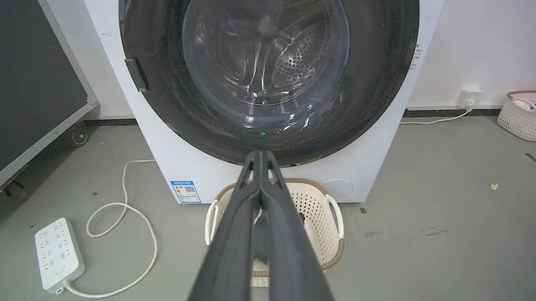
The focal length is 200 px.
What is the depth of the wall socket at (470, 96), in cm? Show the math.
True size ≈ 11.5 cm
Opposite edges: (466, 108), (475, 86)
Size in pixels = √((475 - 466)² + (108 - 86)²) = 24 px
Distance from the camera = focal length × true size / size in pixels = 200 × 11.5 / 24 = 95.8 cm
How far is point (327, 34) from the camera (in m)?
0.37
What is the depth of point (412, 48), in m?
0.31
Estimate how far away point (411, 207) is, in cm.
64.4
